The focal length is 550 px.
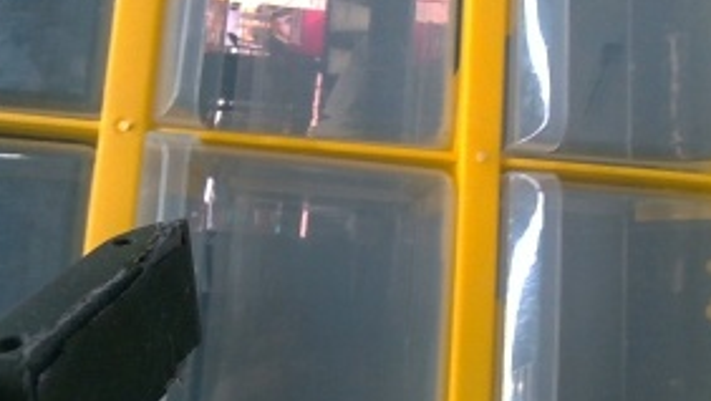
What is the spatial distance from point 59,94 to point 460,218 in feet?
0.37

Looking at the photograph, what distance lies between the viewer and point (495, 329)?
14.7cm

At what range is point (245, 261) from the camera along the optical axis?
5.86 inches

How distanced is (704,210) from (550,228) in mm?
58

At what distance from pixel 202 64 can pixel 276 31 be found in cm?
2.2

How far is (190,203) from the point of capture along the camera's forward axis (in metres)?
0.15

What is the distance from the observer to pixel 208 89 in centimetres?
15.1

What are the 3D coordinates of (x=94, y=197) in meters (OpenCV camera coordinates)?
(-0.066, -0.001, 0.145)

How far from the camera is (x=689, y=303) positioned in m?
0.16

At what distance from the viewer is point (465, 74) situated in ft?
0.51

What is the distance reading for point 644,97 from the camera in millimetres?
161

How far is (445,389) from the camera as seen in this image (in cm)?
14.8

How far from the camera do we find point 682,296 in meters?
0.16

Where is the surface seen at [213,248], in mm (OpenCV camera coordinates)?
(-37, 13, 148)

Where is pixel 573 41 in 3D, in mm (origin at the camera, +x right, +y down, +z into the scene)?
(66, -48, 160)

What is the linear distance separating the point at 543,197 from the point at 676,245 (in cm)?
5.1

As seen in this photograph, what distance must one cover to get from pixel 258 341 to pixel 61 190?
0.215 feet

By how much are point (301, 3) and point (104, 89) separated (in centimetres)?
5.8
